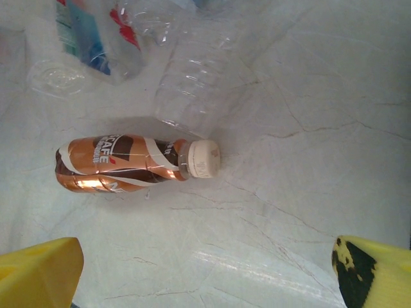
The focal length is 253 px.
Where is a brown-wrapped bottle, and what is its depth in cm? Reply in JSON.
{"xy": [122, 164], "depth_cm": 22.0}
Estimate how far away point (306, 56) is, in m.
0.20
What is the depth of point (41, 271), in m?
0.07
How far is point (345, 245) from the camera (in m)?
0.09
